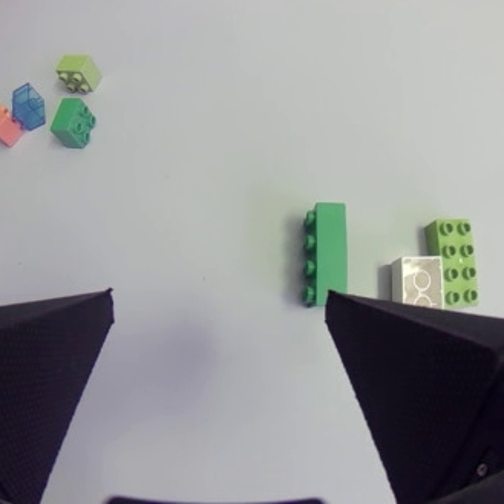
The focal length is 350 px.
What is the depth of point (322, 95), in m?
0.268
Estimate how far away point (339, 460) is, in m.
0.181
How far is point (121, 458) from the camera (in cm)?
19.3
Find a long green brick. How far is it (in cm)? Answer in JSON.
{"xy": [325, 253], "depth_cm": 19.7}
